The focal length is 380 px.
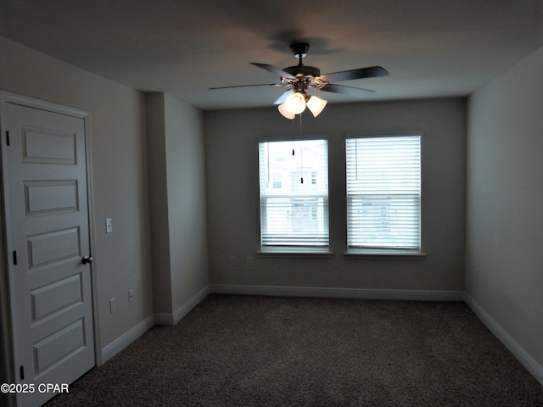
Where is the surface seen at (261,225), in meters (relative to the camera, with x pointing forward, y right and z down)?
(5.21, -0.13, 0.31)

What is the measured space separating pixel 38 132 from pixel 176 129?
1.80 metres

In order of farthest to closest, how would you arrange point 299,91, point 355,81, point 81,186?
point 355,81 → point 81,186 → point 299,91

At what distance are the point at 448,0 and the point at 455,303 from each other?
373 cm

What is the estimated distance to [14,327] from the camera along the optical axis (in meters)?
2.50

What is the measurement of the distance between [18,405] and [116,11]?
254 cm

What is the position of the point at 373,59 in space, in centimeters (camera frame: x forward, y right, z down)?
(310, 83, -116)

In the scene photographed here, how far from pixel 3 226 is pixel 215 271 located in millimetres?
3170

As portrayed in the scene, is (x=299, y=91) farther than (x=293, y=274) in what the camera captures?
No

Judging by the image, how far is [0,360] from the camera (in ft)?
8.02

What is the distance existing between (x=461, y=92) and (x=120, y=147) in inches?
148

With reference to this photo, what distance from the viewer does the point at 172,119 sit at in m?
4.25

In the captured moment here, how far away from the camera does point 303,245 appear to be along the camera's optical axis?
512 centimetres

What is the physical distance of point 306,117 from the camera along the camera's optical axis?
4.97 metres

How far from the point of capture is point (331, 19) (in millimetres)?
2273

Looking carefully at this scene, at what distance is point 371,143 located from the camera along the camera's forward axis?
15.9 feet

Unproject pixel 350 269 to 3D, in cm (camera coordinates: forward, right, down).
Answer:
(501, 104, 86)

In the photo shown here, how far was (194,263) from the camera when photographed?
4.86 meters

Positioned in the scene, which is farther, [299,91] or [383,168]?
[383,168]

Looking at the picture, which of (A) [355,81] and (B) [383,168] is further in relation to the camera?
(B) [383,168]

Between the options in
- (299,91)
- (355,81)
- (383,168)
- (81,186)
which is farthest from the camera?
(383,168)

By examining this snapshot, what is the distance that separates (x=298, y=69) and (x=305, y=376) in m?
2.33

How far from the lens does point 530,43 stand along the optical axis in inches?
109
